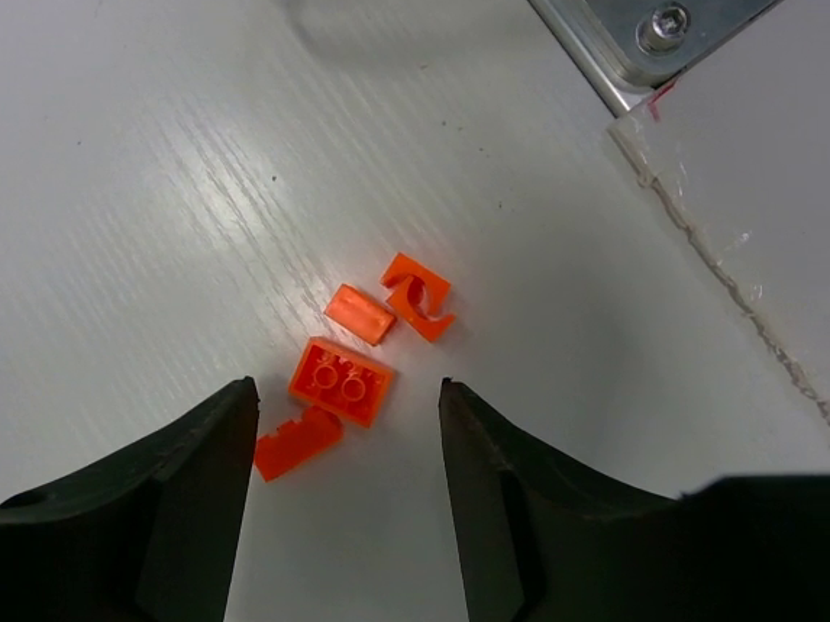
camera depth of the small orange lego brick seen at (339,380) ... 0.155 m
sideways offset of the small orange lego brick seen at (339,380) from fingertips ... 0.002 m to the left
